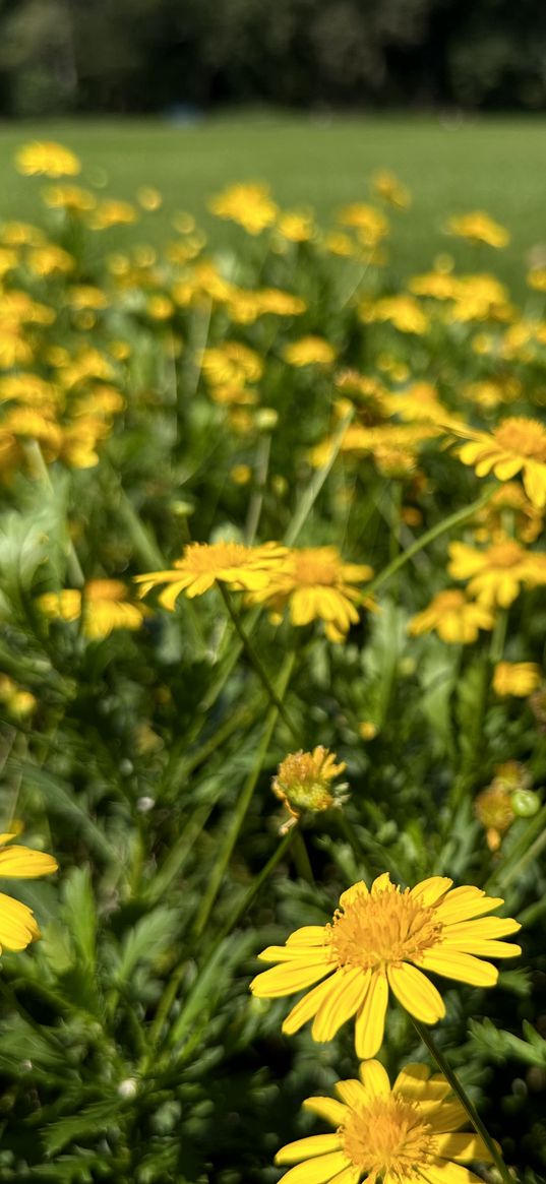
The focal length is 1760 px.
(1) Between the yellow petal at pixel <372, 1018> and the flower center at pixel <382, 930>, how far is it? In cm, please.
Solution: Estimated: 1.7 centimeters.
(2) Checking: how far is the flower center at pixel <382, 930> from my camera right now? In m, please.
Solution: Estimated at 0.298 meters.
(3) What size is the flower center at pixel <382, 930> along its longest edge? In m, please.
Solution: Around 0.019 meters, longest side.
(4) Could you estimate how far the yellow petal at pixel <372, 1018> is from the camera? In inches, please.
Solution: It's 11.3 inches away.
